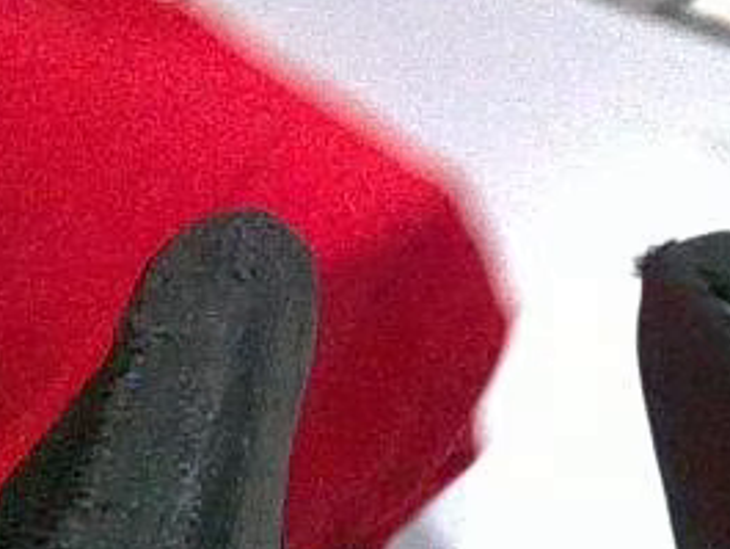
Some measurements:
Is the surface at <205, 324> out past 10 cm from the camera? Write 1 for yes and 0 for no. 0
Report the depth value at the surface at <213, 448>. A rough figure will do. 7 cm.
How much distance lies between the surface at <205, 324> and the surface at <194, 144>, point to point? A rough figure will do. 10 cm.
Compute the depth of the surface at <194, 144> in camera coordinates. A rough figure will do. 18 cm.
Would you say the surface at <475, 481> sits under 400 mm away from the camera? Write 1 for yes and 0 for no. 1
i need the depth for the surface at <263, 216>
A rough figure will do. 9 cm.
